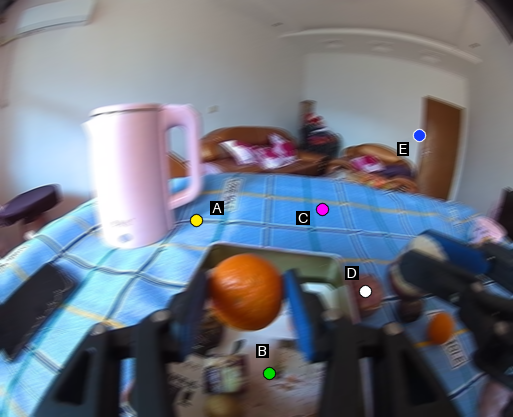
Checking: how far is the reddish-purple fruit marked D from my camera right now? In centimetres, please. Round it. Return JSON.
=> {"result_cm": 18}
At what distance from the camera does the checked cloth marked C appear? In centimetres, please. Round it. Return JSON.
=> {"result_cm": 40}
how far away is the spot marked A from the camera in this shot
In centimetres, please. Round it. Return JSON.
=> {"result_cm": 37}
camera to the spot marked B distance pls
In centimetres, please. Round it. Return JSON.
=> {"result_cm": 14}
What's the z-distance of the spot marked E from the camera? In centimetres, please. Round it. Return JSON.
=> {"result_cm": 300}
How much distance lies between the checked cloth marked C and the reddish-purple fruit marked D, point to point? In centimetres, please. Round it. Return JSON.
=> {"result_cm": 24}
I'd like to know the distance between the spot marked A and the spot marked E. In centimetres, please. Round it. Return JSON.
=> {"result_cm": 441}
